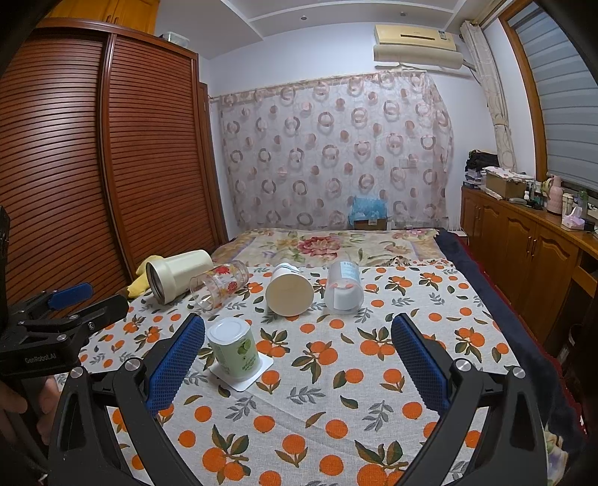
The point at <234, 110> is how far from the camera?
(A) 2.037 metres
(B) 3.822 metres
A
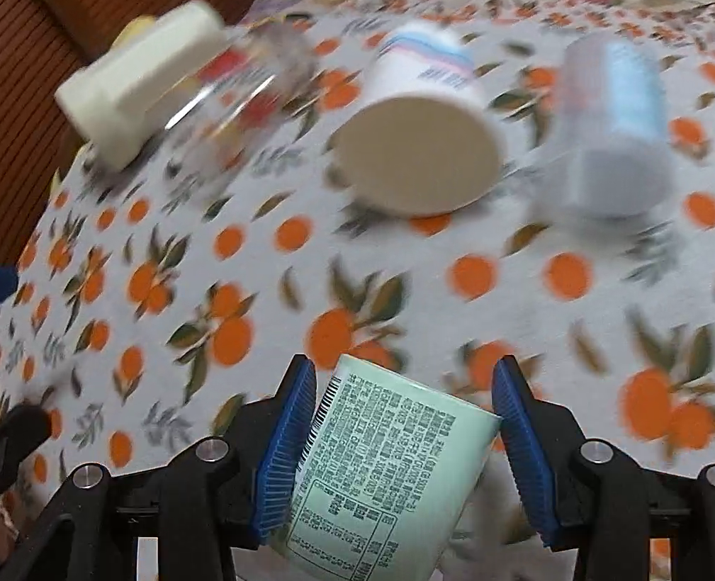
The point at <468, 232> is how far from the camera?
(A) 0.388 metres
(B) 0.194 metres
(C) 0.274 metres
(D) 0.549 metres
B
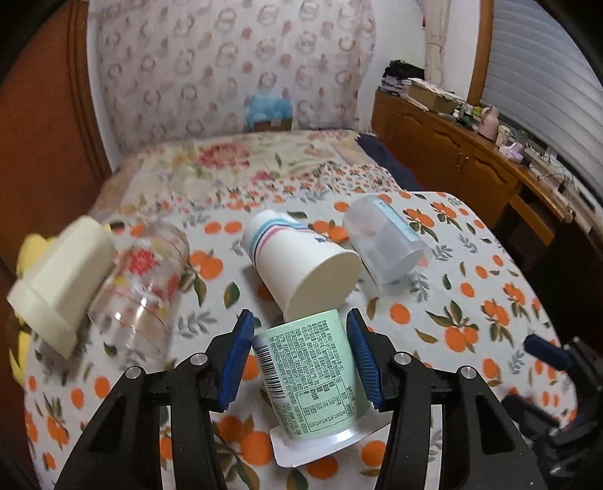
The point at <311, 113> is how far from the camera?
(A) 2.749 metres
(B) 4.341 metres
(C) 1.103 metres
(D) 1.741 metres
D
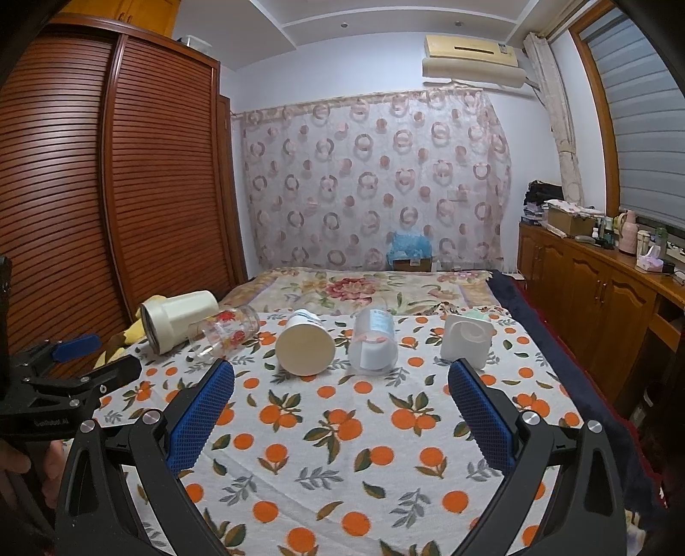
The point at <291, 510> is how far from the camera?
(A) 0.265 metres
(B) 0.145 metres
B
